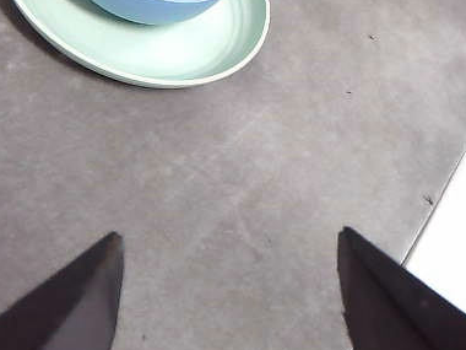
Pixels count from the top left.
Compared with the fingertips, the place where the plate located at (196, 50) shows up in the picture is higher.
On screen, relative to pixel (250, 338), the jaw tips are higher.
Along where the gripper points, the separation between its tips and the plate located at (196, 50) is 30.2 centimeters.
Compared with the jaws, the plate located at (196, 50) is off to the left.
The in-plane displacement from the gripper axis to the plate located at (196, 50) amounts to 2.8 centimeters to the left and 3.2 centimeters down.
